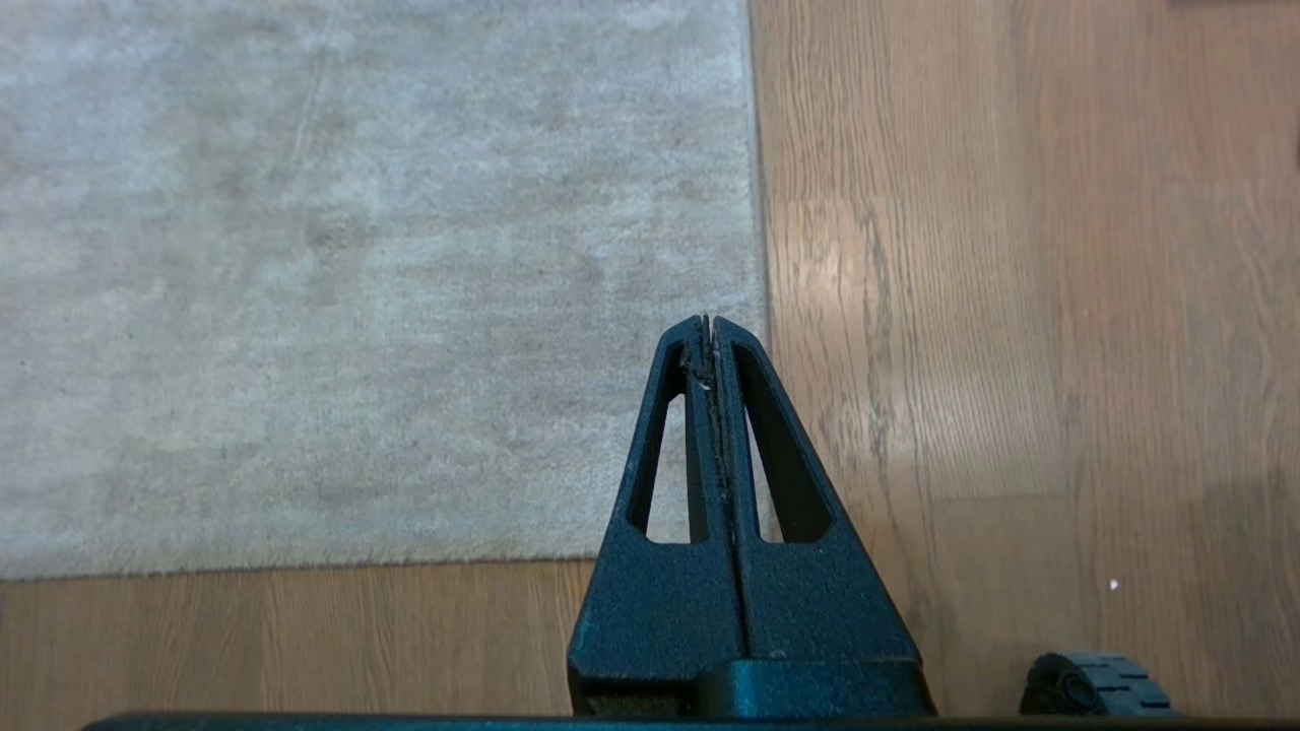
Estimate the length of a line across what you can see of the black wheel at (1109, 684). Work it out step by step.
True size ≈ 10.6 cm
Opposite edges: (1026, 684), (1158, 685)
Apparent size = √((1158 - 1026)² + (685 - 684)²) = 132 px
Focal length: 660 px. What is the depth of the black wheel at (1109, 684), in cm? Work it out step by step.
Distance from the camera = focal length × true size / apparent size = 660 × 10.6 / 132 = 53.0 cm
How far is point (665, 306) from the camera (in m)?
0.642
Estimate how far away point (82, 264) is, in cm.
68.0
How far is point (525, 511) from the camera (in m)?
0.625
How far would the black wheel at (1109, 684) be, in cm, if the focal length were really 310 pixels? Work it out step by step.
Distance from the camera = focal length × true size / apparent size = 310 × 10.6 / 132 = 24.9 cm
